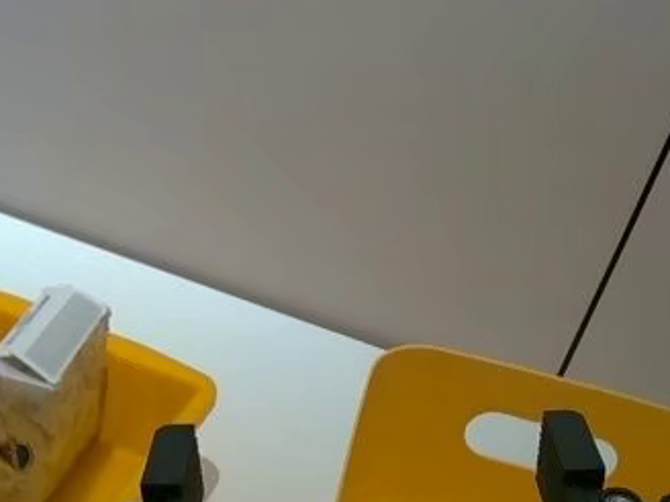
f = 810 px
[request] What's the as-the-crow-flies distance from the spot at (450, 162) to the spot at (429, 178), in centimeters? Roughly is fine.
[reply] About 2 centimeters
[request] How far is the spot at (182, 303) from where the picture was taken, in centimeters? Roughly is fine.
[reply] About 58 centimeters
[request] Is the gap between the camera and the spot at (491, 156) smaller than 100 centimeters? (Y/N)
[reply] Y
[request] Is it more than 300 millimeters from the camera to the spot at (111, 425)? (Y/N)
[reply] Y
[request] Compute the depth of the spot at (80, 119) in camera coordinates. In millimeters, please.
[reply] About 583 millimeters
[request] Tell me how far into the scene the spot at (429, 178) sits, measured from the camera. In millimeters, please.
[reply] About 527 millimeters
